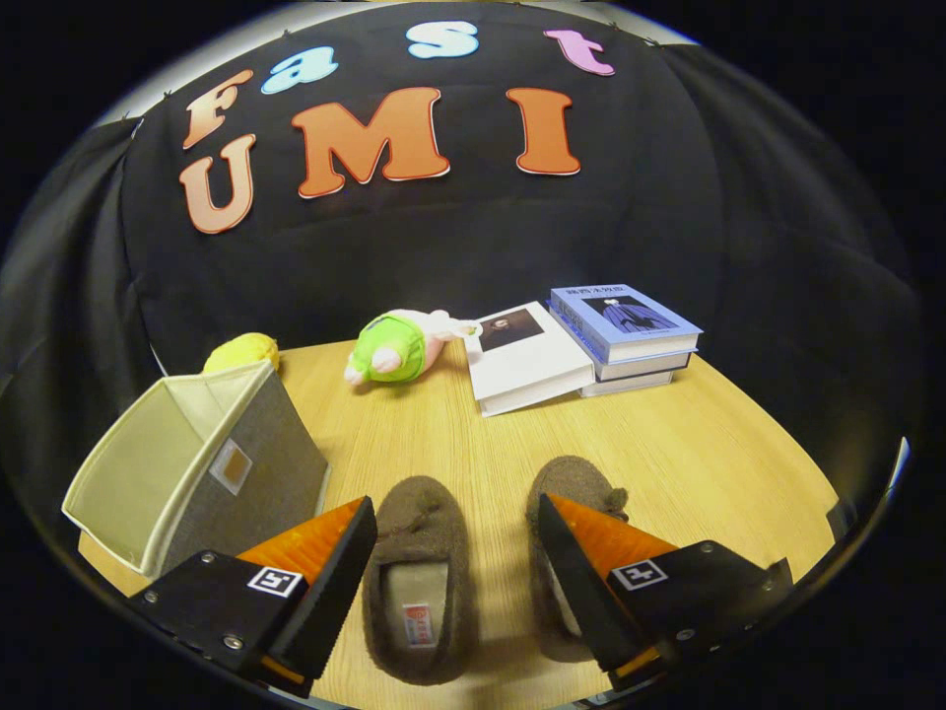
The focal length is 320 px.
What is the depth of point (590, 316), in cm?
44.3
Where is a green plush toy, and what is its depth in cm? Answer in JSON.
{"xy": [395, 351], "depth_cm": 44.1}
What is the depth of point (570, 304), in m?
0.498
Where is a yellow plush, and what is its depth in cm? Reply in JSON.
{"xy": [251, 348], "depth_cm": 51.3}
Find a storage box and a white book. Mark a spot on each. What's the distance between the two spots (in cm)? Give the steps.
Storage box: at (203, 471), depth ≈ 15.2 cm
White book: at (531, 366), depth ≈ 42.5 cm
Offset in the image plane ≈ 27.8 cm
Depth offset = 42.5 − 15.2 = 27.3 cm
Total distance = √(offset in the image plane² + depth offset²) = √(27.8² + 27.3²) = 39.0 cm
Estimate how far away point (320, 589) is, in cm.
6.7
